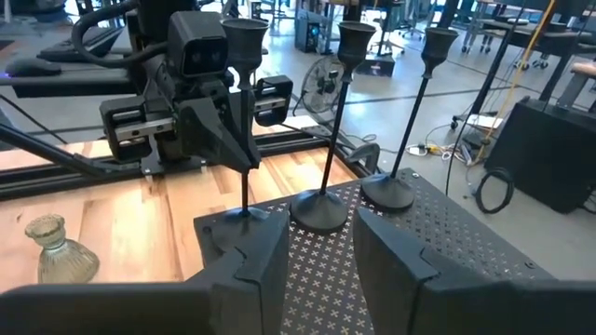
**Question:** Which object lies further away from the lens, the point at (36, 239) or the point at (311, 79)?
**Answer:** The point at (311, 79)

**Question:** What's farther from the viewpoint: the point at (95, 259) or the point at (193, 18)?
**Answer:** The point at (95, 259)

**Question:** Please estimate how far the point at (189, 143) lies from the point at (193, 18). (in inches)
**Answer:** Roughly 4.2 inches

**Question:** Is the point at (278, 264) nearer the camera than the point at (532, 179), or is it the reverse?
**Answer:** The point at (278, 264)

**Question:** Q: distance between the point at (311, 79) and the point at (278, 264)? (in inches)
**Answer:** Roughly 108.0 inches

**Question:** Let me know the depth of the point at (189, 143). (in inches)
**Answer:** Roughly 10.9 inches

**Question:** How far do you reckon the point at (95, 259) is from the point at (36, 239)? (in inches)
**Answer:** Roughly 3.4 inches

